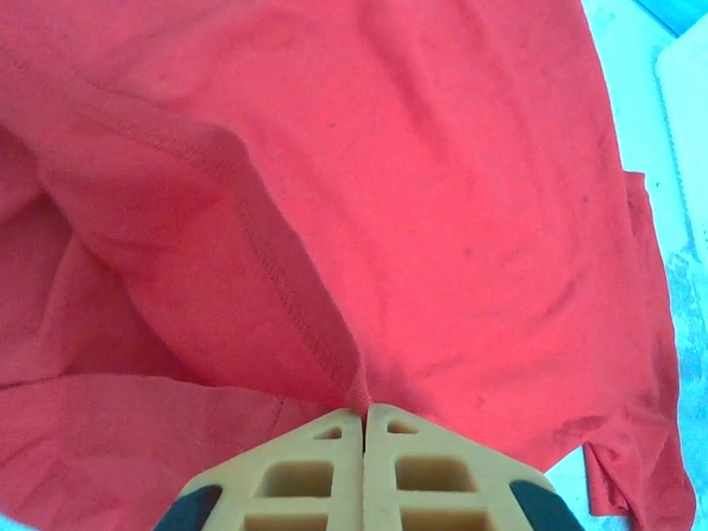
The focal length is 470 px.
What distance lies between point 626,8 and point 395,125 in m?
0.447

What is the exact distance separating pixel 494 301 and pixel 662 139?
1.256 ft

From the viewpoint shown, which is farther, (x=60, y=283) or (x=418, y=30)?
(x=418, y=30)

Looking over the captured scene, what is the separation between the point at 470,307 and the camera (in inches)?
13.19

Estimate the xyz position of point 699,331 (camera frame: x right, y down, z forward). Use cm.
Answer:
(39.8, 7.6, 52.6)

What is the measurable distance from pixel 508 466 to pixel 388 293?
230mm

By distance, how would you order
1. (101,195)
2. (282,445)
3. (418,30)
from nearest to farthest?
(282,445) → (101,195) → (418,30)

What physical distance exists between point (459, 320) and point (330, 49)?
204 millimetres

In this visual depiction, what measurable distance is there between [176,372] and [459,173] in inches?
9.63

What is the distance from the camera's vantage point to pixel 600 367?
0.410 m

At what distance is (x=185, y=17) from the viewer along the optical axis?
250 millimetres

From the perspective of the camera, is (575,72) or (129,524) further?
(575,72)

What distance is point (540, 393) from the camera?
0.362m

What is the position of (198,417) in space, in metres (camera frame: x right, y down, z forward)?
(-0.068, 0.066, 0.202)

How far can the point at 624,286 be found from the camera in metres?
0.452

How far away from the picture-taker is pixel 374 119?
31.4 cm

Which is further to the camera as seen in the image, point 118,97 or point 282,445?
point 118,97

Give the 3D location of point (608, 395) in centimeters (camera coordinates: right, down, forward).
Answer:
(22.7, 11.6, 41.0)

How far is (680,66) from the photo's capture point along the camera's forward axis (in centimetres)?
55.1

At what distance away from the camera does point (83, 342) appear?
0.202 meters

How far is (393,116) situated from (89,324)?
22.9cm

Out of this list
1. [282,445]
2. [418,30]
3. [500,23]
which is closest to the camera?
[282,445]

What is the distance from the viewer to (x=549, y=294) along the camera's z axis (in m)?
0.387
